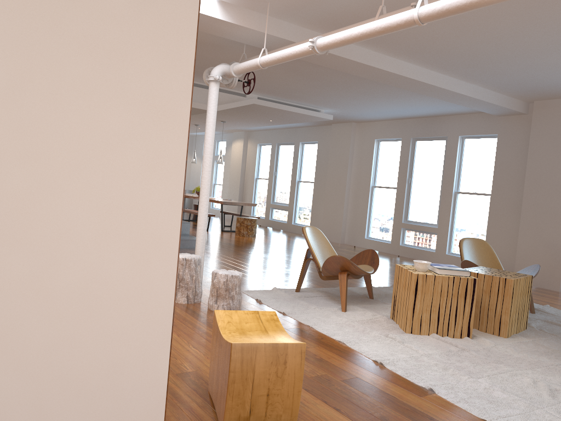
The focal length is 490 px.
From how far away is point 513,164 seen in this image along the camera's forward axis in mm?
7794

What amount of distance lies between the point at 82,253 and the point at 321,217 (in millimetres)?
10512

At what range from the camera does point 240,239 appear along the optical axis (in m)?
9.90

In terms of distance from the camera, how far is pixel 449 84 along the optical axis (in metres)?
6.48

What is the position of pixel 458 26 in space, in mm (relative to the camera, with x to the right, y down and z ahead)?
(1695, -1747, 4617)

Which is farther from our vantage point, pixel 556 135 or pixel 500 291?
pixel 556 135

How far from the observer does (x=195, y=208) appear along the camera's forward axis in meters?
13.4

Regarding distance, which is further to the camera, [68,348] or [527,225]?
[527,225]

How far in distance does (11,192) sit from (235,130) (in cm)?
1373

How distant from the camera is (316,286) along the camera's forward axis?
5700 millimetres

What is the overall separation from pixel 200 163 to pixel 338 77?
11.2 m

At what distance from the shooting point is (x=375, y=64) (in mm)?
5684

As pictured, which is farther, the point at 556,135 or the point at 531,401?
the point at 556,135

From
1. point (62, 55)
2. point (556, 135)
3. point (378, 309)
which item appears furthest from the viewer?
point (556, 135)

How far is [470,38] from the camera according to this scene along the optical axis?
4901 millimetres

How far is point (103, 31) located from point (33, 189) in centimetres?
44

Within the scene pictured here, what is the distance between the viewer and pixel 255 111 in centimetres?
930

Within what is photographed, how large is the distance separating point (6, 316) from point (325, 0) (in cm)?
392

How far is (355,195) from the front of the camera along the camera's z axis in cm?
1074

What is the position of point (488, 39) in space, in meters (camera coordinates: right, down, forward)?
(2.09, -1.72, 4.89)

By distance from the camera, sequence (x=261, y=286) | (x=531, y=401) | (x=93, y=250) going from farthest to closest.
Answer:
(x=261, y=286), (x=531, y=401), (x=93, y=250)

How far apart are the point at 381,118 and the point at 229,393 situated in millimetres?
8448

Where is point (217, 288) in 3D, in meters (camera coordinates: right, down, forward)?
(-0.54, 0.68, 4.21)
